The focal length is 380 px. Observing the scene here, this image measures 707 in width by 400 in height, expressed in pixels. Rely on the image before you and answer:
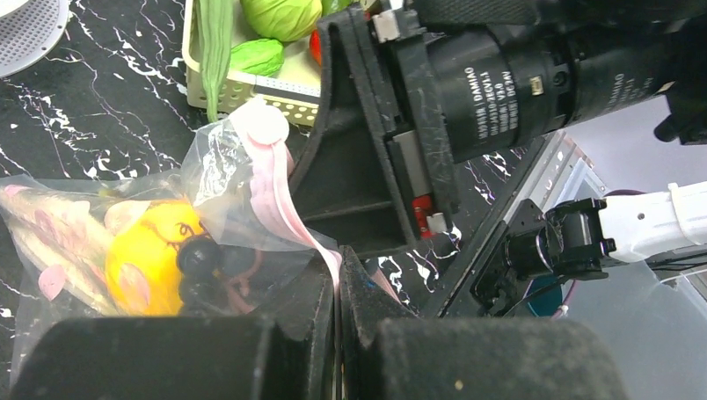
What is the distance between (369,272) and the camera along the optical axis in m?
0.437

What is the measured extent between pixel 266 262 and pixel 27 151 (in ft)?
1.037

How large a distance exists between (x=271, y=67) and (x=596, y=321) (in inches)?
23.27

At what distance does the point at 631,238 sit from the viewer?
388 mm

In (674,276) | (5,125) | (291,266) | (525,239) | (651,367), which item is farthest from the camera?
(674,276)

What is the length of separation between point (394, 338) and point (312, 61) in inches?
19.57

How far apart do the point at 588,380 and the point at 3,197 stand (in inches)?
16.12

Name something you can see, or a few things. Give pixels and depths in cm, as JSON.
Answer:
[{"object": "pink zipper", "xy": [270, 190], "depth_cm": 13.4}]

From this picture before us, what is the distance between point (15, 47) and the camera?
34.4cm

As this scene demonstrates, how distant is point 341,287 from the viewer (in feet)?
0.327

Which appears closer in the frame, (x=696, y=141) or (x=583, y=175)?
(x=696, y=141)

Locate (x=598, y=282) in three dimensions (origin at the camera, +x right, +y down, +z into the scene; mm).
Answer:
(391, 132, 610)

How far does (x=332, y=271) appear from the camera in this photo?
110 mm

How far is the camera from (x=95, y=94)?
0.365 meters

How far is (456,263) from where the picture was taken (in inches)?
19.63

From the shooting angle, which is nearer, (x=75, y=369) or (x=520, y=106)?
(x=75, y=369)

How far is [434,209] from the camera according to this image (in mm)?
159

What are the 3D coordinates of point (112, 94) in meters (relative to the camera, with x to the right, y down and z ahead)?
(-0.242, -0.106, 0.372)
